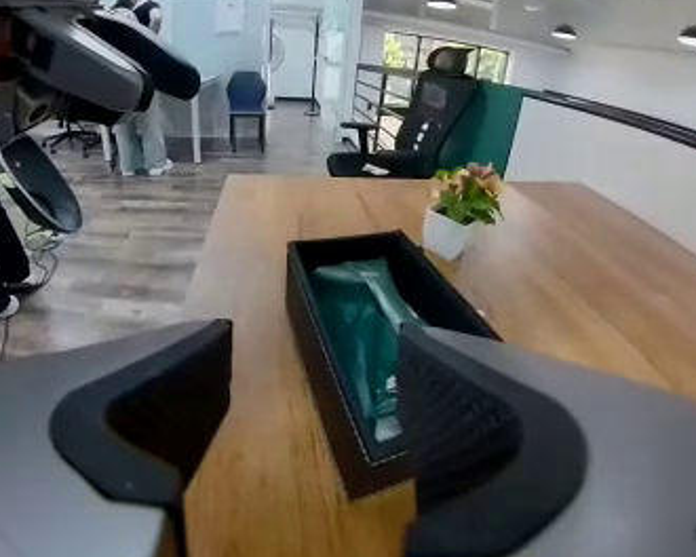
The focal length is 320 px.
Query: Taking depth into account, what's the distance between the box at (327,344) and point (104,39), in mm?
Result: roughly 274 mm
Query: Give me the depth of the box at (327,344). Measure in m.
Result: About 0.233 m.
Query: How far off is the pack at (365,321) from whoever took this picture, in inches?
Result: It's about 10.0 in away.
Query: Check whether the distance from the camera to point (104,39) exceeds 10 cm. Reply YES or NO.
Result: YES
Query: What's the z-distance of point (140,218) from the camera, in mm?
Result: 1805 mm.
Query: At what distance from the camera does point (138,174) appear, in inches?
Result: Maybe 90.8 in.
